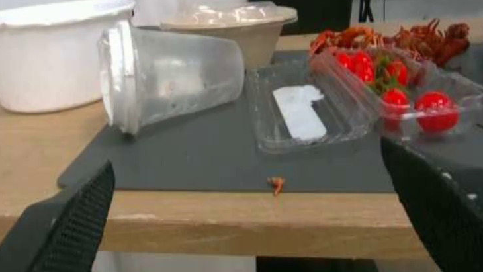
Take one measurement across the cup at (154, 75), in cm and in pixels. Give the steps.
Actual span ≈ 16.3 cm
Edges: (101, 79), (244, 69)
Span in pixels = √((244 − 101)² + (79 − 69)²) = 143 px
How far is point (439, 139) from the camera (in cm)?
29.8
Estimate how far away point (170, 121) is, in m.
0.367
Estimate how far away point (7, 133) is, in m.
0.380
